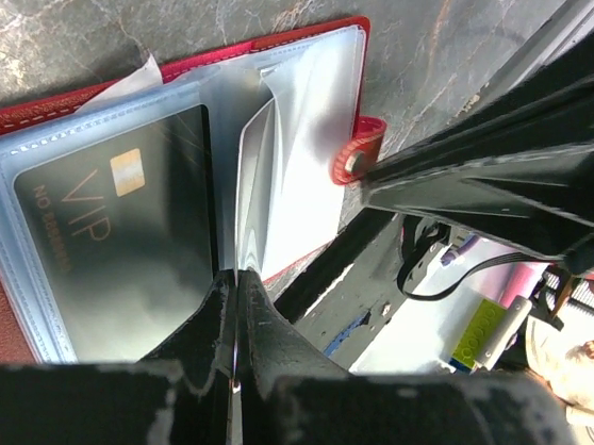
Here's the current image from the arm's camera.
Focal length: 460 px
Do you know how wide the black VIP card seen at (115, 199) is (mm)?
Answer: About 57 millimetres.
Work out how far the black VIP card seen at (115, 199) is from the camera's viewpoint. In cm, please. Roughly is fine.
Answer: About 13 centimetres.
